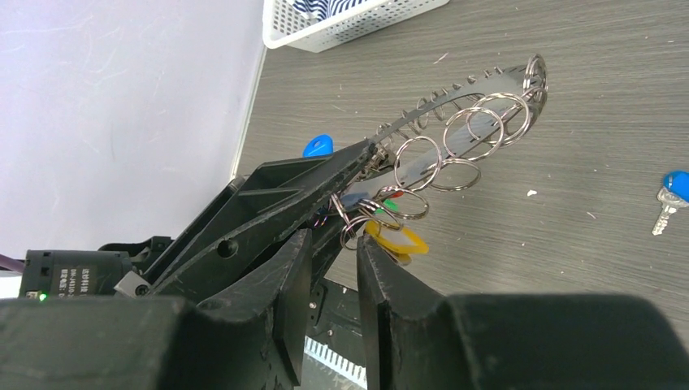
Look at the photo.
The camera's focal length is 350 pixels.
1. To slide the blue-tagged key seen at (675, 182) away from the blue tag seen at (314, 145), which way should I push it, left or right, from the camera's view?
right
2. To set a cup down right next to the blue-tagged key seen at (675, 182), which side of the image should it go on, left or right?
right
